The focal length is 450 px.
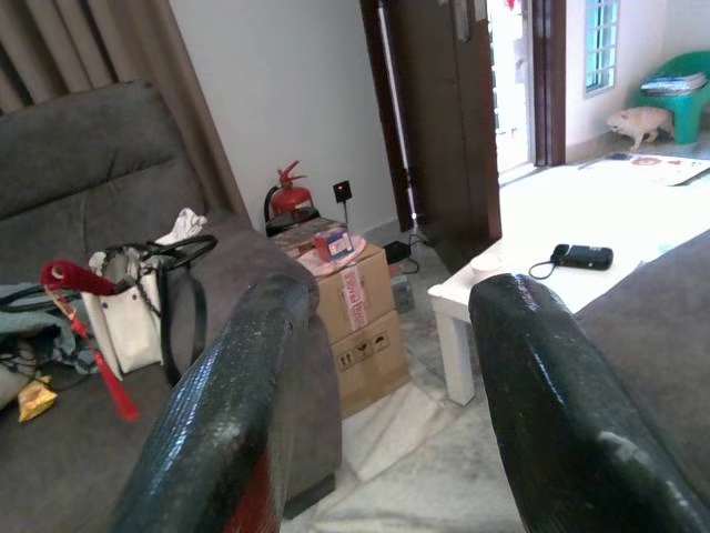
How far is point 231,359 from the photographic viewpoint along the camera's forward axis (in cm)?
6.6

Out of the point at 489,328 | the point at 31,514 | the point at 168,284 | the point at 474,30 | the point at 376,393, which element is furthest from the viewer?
the point at 376,393

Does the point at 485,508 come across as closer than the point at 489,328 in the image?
No

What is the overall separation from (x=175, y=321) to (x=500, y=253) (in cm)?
75.3

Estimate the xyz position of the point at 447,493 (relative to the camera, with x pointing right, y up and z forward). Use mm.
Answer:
(196, -487, 961)

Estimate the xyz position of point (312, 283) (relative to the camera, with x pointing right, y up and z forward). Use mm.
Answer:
(-79, -32, 816)

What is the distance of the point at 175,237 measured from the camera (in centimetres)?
107.3

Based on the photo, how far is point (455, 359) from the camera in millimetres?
1085

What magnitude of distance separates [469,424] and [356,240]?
53.4 centimetres

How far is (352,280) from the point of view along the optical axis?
3.559 ft

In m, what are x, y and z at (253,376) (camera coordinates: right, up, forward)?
(-0.014, -0.015, 0.063)

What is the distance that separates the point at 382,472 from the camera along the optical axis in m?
1.038

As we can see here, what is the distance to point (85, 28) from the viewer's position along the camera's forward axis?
1.202 metres

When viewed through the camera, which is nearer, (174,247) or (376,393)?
(174,247)

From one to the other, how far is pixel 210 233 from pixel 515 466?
1.017 m

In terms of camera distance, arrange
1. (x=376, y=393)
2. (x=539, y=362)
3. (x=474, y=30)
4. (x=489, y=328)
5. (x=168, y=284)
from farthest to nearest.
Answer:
(x=376, y=393)
(x=474, y=30)
(x=168, y=284)
(x=489, y=328)
(x=539, y=362)

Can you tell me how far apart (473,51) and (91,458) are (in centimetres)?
110.0

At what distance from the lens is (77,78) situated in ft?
4.015

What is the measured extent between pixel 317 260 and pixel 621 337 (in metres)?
0.727

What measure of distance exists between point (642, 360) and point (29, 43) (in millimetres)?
1499

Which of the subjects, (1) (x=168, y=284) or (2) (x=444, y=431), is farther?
(2) (x=444, y=431)

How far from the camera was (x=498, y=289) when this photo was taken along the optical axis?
0.308 ft

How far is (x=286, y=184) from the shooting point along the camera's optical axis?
65.19 inches
